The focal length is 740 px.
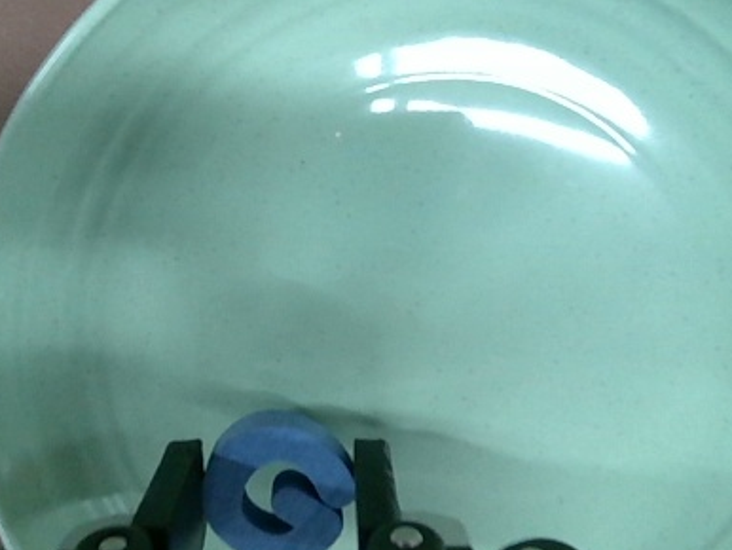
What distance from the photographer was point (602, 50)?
14.8 centimetres

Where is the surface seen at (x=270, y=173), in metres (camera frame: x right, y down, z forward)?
(-0.021, -0.022, 0.155)

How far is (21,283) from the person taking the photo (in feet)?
0.487

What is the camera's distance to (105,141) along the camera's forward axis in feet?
0.482

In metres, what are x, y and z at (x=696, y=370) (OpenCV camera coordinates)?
(0.071, 0.020, 0.163)

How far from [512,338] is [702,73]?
6.7 cm

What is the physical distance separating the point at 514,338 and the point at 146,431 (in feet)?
0.280

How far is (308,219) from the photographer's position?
6.21 inches

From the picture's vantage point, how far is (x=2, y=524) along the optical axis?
153mm

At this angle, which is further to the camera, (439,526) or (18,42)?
(439,526)

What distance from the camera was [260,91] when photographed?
15.1 centimetres

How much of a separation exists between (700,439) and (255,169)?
0.371 ft

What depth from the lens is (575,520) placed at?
0.172 m

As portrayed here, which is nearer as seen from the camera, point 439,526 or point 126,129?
point 126,129

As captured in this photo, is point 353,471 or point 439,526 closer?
point 353,471

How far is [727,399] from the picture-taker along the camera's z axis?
16.4 cm

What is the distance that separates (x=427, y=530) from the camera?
0.401ft

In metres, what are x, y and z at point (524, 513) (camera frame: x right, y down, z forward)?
(0.035, 0.053, 0.172)

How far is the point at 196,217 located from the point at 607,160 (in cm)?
8.8
